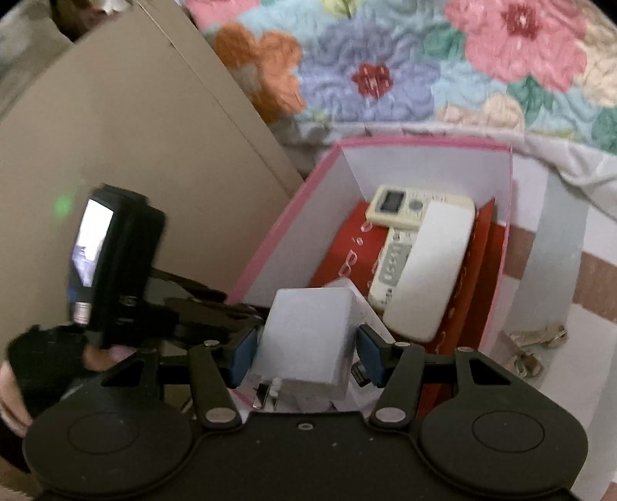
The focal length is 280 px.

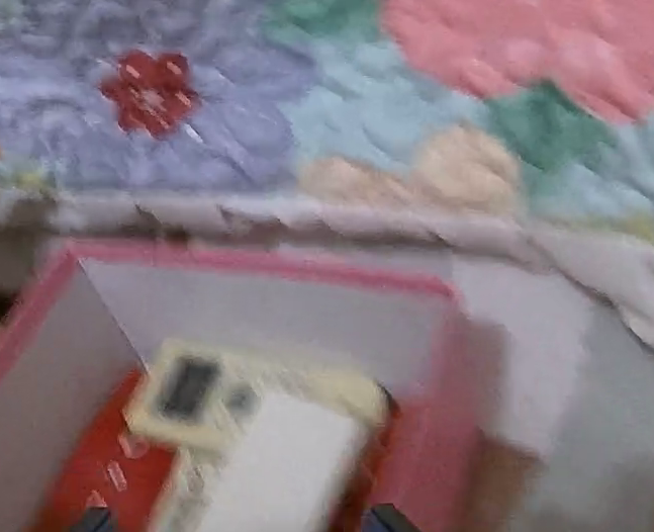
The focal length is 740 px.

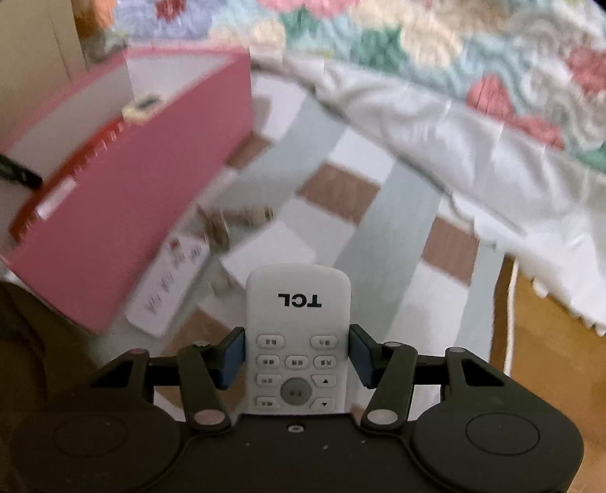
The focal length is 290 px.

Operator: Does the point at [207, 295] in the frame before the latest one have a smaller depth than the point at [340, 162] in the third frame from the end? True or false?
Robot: false
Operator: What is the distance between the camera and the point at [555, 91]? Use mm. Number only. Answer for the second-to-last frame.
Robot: 299
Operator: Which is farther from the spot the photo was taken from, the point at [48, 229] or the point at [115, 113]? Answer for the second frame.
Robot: point at [48, 229]
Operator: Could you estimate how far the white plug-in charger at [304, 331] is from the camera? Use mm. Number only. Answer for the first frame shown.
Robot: 129
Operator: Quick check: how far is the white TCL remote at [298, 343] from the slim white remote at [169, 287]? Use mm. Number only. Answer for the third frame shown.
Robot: 133
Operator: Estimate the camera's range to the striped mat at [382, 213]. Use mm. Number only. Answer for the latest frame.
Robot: 272
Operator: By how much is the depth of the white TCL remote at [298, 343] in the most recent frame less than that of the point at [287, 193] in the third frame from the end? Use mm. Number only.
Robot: 236
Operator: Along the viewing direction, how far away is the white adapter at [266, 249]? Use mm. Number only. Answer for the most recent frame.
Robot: 214
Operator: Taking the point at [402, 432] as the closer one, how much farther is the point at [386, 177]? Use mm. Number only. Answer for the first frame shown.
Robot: 271
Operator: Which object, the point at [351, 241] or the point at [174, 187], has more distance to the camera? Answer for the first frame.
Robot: point at [351, 241]
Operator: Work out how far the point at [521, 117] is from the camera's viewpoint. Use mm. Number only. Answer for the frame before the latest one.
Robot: 313
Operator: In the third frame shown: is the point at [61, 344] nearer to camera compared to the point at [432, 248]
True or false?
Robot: true
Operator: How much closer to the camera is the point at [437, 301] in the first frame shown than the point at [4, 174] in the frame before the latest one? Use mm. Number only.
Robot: 158
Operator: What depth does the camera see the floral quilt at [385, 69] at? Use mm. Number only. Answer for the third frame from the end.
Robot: 253
